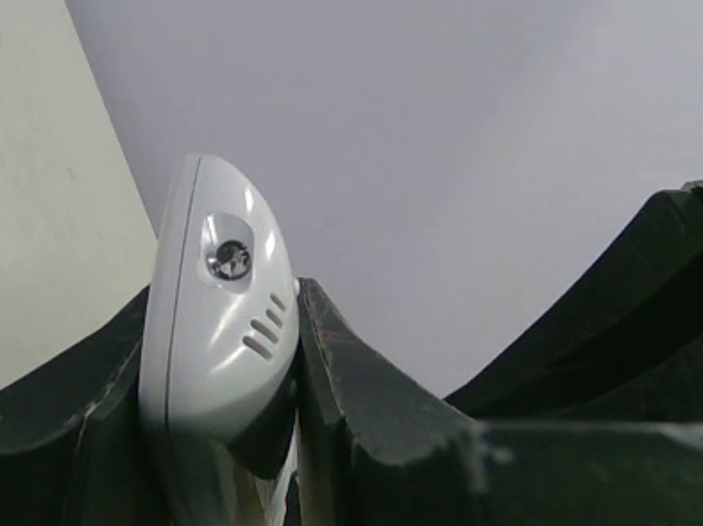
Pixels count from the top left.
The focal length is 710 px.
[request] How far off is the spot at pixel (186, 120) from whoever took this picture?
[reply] About 87.3 cm.
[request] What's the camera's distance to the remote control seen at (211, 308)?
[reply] The depth is 9.2 cm.
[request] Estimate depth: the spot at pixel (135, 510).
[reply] That's 9.1 cm.
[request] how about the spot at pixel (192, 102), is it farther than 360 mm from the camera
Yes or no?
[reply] yes
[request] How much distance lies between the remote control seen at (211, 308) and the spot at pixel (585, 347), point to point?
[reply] About 14.6 cm, straight-line.
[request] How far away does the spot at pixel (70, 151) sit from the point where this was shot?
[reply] 68.0 cm from the camera.
